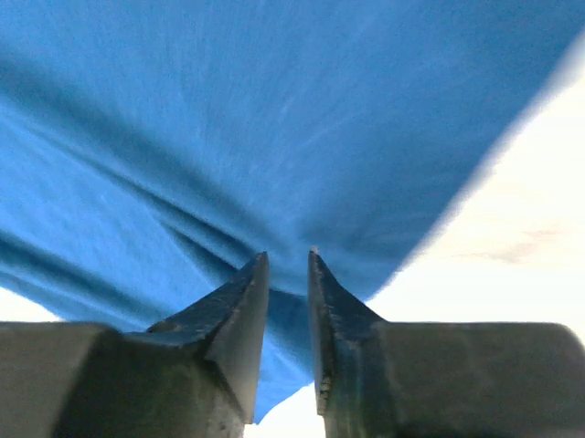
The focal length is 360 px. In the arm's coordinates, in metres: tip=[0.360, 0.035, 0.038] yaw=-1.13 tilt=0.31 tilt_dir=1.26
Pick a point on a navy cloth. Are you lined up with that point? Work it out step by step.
Navy cloth: at (184, 137)
Going straight down, the gripper lands at: (301, 222)
Error right in the image ~ -0.052 m
Error up in the image ~ 0.039 m
Image right, in the arm's axes = (cos(yaw), sin(yaw)) = (cos(-1.13), sin(-1.13)) = (0.427, -0.904)
Image up, in the arm's axes = (-sin(yaw), cos(yaw)) = (0.904, 0.427)
Move = error right * image right + error up * image up = -0.052 * (0.427, -0.904) + 0.039 * (0.904, 0.427) = (0.013, 0.064) m
Goal = tip + move = (0.360, 0.035) + (0.013, 0.064) = (0.373, 0.099) m
Distance to move = sqrt(0.013**2 + 0.064**2) = 0.065 m
Lined up (within 0.02 m)? 0.065 >= 0.02, so no
